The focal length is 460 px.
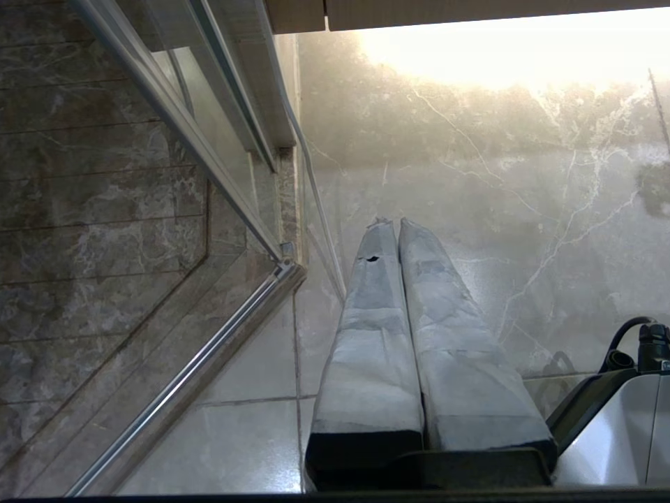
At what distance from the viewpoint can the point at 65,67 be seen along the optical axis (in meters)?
0.712

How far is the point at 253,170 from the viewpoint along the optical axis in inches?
20.43

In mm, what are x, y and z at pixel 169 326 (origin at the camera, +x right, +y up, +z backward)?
(-211, -95, -578)

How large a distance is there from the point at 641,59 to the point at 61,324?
932 millimetres

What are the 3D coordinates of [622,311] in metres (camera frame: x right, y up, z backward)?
(0.387, -0.082, -0.594)

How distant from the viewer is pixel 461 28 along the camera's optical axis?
69.9cm

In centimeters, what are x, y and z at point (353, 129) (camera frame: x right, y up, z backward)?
(2.6, 18.5, -69.0)

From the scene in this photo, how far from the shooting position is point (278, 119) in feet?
1.861

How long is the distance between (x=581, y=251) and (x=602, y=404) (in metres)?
0.313

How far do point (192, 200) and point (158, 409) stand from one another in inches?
10.97

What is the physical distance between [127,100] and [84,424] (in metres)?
0.452

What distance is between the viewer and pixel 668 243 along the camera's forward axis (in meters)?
0.618

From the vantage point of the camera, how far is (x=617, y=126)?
0.671m

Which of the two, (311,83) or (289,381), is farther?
(311,83)

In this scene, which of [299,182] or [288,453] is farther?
[299,182]

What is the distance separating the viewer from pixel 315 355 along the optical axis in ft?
1.930

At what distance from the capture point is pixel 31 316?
23.34 inches

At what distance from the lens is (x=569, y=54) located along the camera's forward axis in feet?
2.321

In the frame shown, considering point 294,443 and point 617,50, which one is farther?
point 617,50

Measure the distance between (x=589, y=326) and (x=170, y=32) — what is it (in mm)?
588

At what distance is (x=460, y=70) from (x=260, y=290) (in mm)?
465
